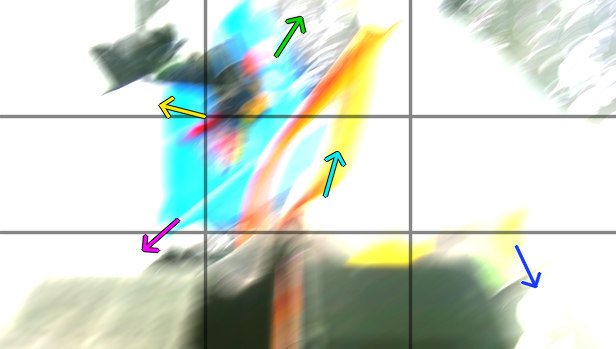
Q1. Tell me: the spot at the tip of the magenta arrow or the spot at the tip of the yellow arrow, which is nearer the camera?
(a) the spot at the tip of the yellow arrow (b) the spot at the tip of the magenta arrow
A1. b

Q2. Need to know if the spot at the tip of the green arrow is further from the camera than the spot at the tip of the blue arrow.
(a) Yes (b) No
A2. a

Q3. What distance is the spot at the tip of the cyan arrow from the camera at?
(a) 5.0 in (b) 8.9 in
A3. a

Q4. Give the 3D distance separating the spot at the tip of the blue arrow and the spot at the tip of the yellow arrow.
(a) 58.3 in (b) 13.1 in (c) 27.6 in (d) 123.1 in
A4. c

